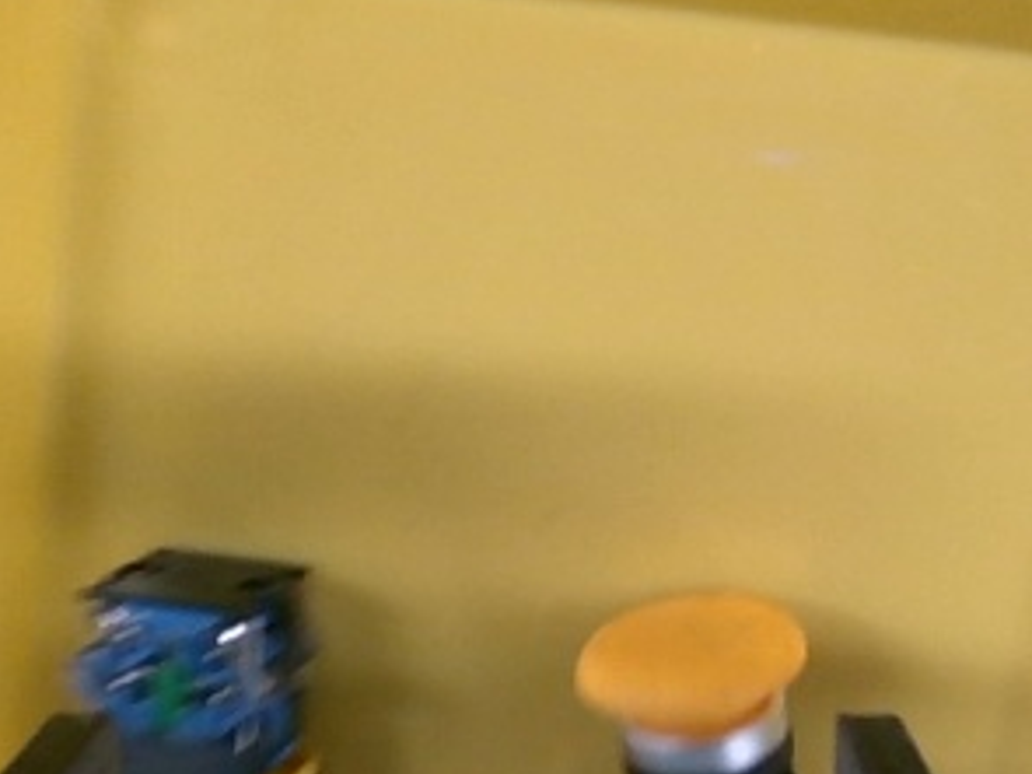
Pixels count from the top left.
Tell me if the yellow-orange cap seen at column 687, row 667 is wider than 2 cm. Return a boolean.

True

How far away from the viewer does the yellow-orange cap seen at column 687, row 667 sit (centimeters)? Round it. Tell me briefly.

About 23 cm from the camera.

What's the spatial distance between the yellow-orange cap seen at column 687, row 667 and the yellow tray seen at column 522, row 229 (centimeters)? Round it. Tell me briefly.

Best guess: 8 cm.

